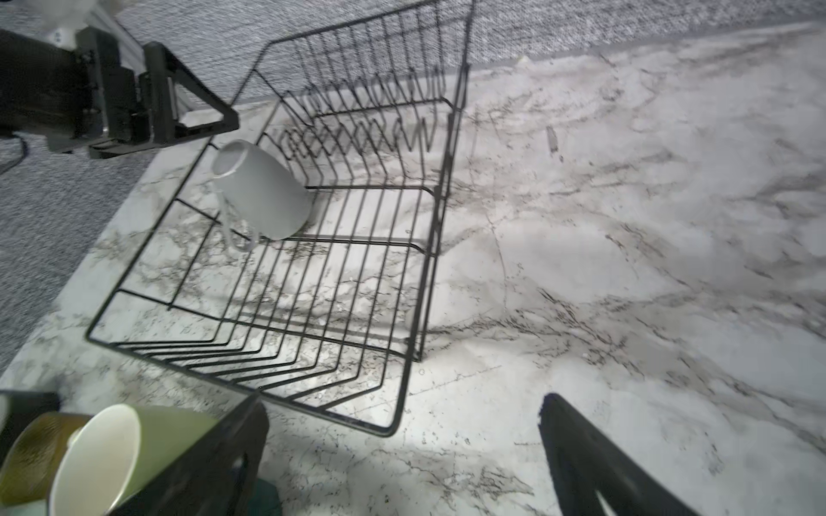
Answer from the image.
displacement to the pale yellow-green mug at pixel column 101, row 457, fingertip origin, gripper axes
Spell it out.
Twenty-six centimetres left, eighteen centimetres down, nine centimetres forward.
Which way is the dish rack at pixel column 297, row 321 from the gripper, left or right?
Left.
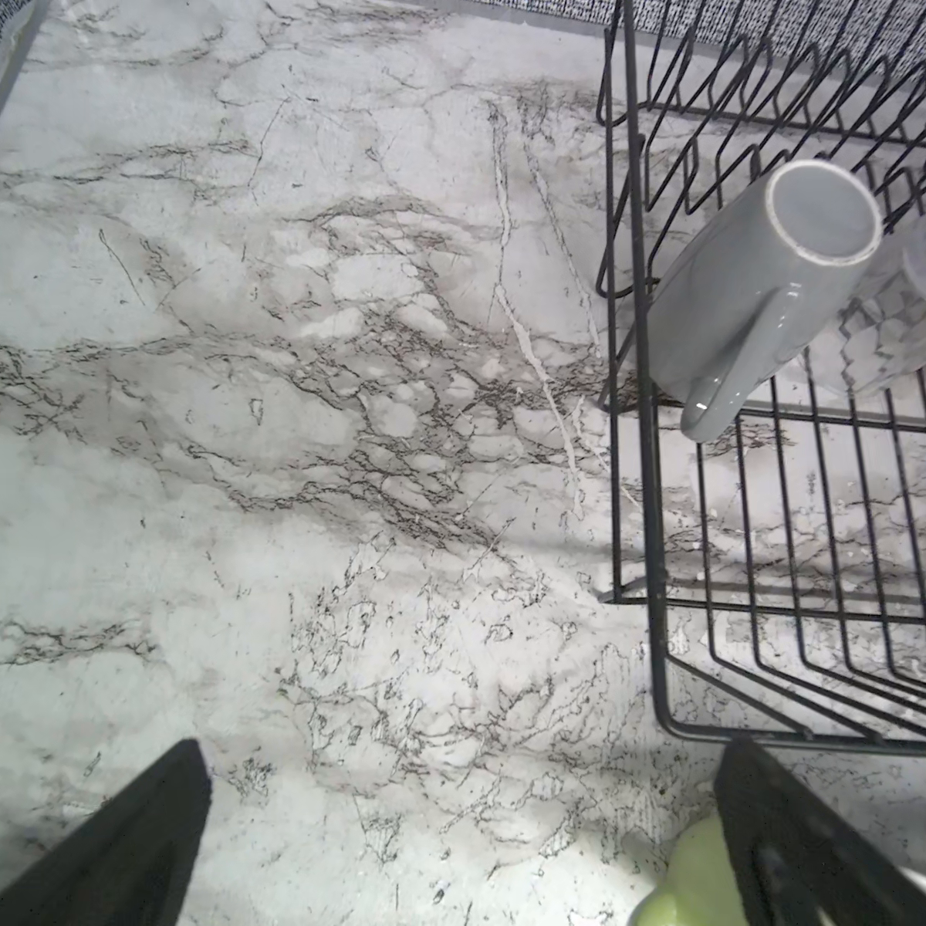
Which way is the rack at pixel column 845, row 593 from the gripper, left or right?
Right.
